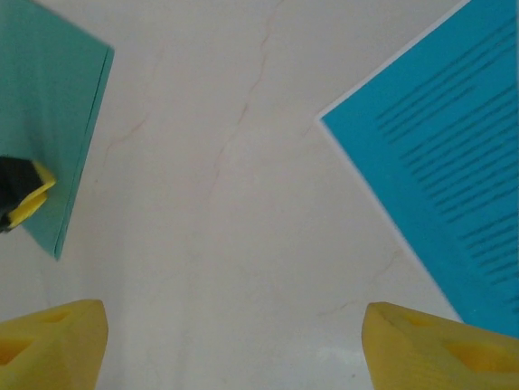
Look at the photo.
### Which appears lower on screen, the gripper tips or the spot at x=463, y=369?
In the picture, the spot at x=463, y=369 appears lower than the gripper tips.

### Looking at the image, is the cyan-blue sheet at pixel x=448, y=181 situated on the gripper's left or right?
For alignment with the cyan-blue sheet at pixel x=448, y=181, the direction of travel is right.

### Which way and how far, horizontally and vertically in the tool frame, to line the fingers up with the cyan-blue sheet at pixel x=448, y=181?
The alignment correction needed for the cyan-blue sheet at pixel x=448, y=181 in the gripper frame is 13.8 centimetres right and 2.4 centimetres down.

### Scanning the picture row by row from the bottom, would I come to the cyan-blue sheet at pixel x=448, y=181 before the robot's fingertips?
No.

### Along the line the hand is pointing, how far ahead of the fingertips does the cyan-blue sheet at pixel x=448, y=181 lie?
In the gripper's forward direction, the gap from the tips to the cyan-blue sheet at pixel x=448, y=181 measures 13.7 centimetres.

